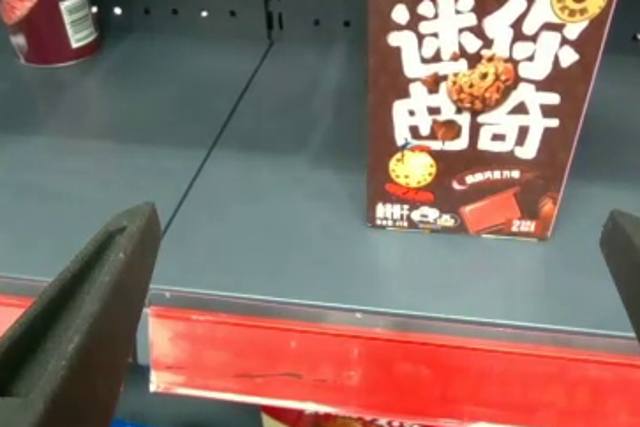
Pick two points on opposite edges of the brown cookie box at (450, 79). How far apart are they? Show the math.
Actual size ≈ 8.3 cm
Endpoints: (368, 79), (590, 81)
Size in the image = √((590 − 368)² + (81 − 79)²) = 222 px
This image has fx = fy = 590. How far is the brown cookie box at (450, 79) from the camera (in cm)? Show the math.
Distance from the camera = focal length × actual size ÷ size in the image = 590 × 8.3 ÷ 222 = 22.1 cm
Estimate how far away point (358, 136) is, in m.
0.341
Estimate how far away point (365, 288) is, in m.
0.251
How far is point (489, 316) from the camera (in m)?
0.238
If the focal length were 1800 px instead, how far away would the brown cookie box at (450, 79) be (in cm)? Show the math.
Distance from the camera = focal length × actual size ÷ size in the image = 1800 × 8.3 ÷ 222 = 67.3 cm
